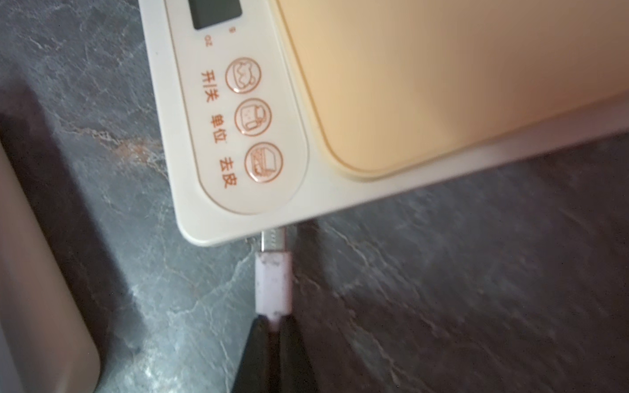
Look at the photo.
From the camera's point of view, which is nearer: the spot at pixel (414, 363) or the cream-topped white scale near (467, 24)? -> The nearer one is the cream-topped white scale near (467, 24).
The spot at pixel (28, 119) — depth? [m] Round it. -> 0.11 meters.
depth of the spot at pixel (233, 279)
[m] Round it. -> About 0.11 meters from the camera.
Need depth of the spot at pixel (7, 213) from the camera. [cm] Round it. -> The camera is 9 centimeters from the spot at pixel (7, 213).
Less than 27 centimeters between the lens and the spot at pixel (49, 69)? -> yes
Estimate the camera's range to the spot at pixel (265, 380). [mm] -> 73 millimeters, roughly.
